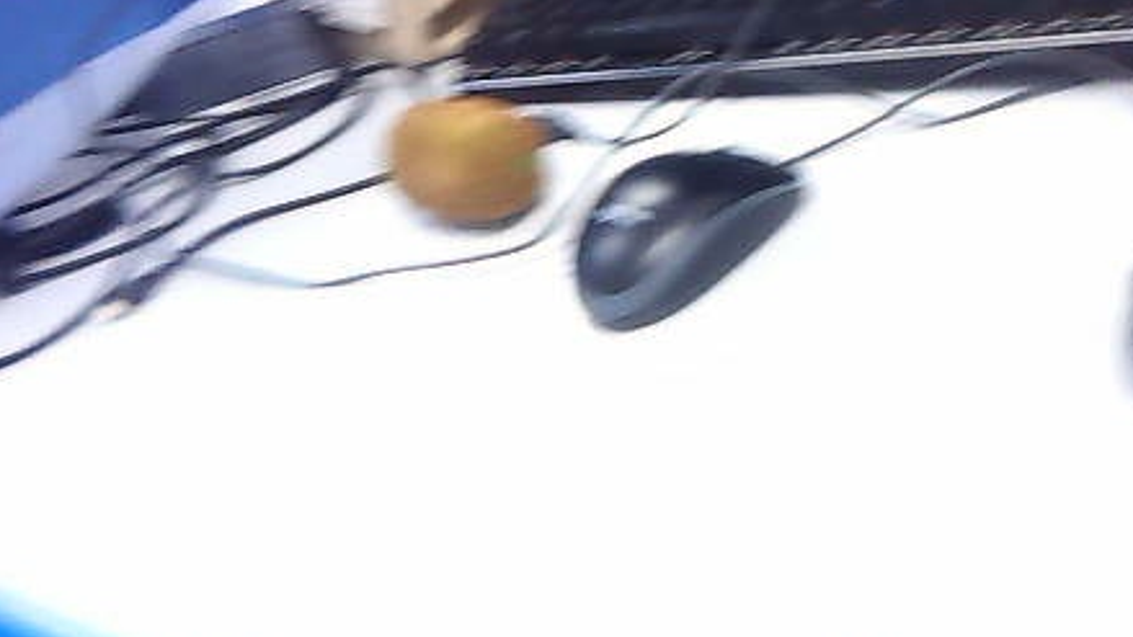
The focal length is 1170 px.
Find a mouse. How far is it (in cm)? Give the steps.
Location: (682, 217)
Edge pixels: (627, 168), (719, 277)
Span in the image = √((719 - 627)² + (277 - 168)²) = 143 px
Physical span ≈ 5.6 cm
Distance from the camera = focal length · physical span / span in the image = 1170 · 5.6 / 143 = 45.8 cm
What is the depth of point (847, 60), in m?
0.519
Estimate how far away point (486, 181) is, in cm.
48.0
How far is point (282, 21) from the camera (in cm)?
65.2
